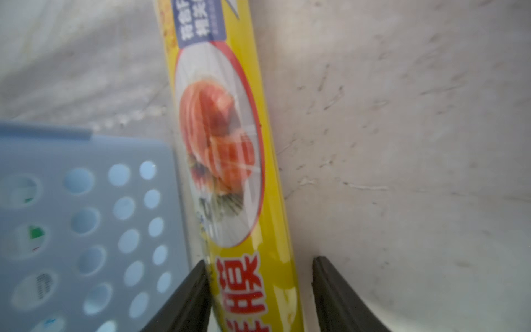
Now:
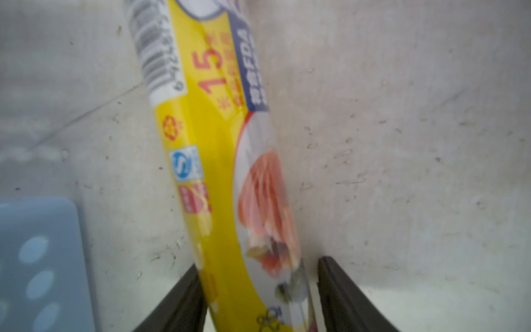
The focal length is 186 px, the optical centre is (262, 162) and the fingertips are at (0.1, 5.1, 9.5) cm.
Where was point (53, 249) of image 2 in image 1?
[159, 175]
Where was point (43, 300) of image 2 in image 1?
[154, 211]
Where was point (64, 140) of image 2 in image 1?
[163, 98]
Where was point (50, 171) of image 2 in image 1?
[155, 124]
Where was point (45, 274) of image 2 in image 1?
[155, 192]
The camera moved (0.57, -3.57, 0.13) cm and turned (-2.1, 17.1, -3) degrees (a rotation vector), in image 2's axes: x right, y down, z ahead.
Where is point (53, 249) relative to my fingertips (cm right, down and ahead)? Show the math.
Match in image 1: (159, 175)
Lens distortion: small
Without the rotation = (159, 175) rotated by (2.1, -17.1, 3) degrees = (69, 162)
Parallax in y = 162 - 249 = -87 px
Pixels from centre = 162 - 162 = 0 px
Depth = (focal length * move down - pixels from centre * move ahead) / parallax = (186 * (-3.57) - 0 * 0.13) / (-87) = (-664.02 - 0) / (-87) = -664.02 / (-87) = 7.6 cm
Right of the camera: about -8.6 cm
Down from the camera: about 3.3 cm
Offset = (right, down, depth) - fingertips = (-8.6, 3.3, 7.6) - (0.1, 5.1, 9.5) = (-8.7, -1.8, -1.9) cm
Between the fingers? no
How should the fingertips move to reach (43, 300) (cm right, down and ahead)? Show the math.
Match in image 1: (154, 211)
Lens distortion: small
Without the rotation = (154, 211) rotated by (2.1, -17.1, 3) degrees = (59, 207)
Parallax in y = 207 - 300 = -93 px
Pixels from centre = 207 - 162 = 45 px
Depth = (focal length * move down - pixels from centre * move ahead) / parallax = (186 * (-3.57) - 45 * 0.13) / (-93) = (-664.02 - 5.85) / (-93) = -669.87 / (-93) = 7.2 cm
Right of the camera: about -8.5 cm
Down from the camera: about 5.0 cm
Offset = (right, down, depth) - fingertips = (-8.5, 5.0, 7.2) - (0.1, 5.1, 9.5) = (-8.6, -0.1, -2.3) cm
Between the fingers? no
